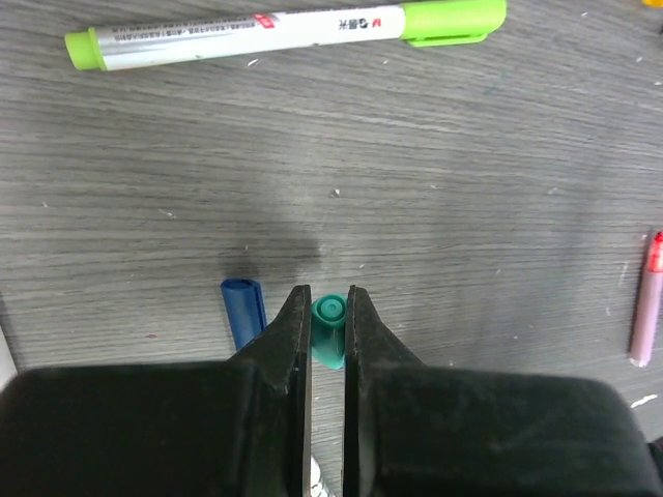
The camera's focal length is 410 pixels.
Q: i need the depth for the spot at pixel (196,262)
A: ~15 centimeters
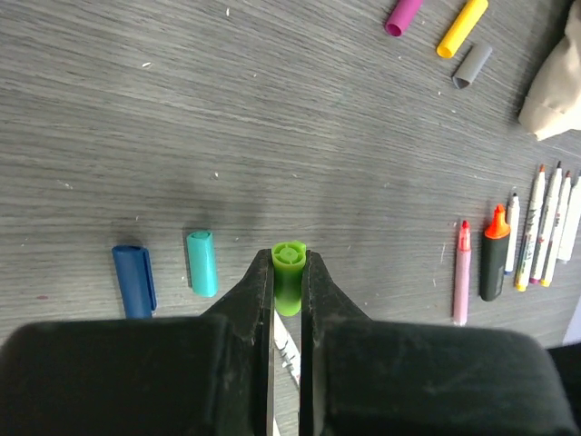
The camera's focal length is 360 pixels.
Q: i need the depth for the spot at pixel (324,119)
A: ~19 centimeters
